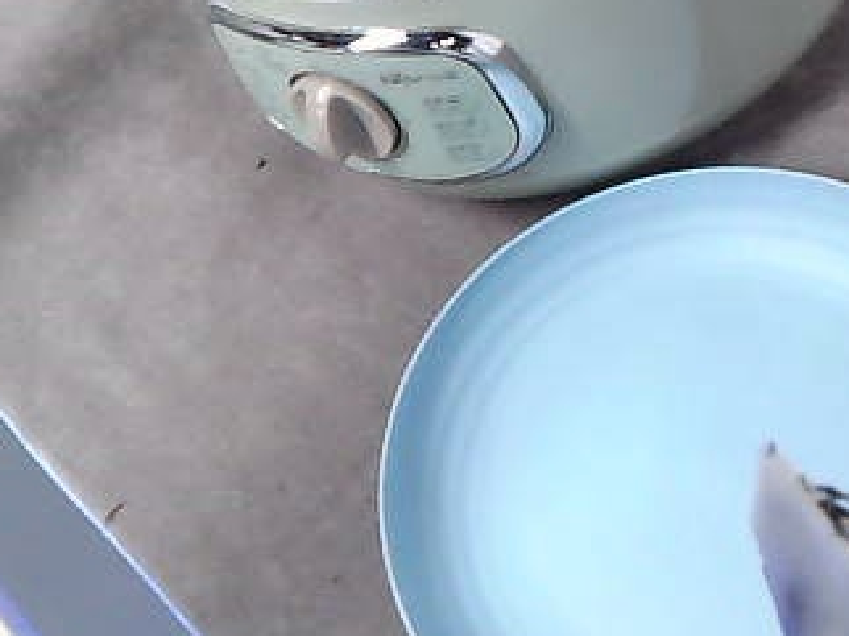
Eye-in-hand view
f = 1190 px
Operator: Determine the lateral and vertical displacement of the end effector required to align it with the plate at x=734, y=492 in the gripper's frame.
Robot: 11.4 cm right / 11.8 cm down
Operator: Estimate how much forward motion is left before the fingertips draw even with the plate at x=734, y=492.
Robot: 19.6 cm
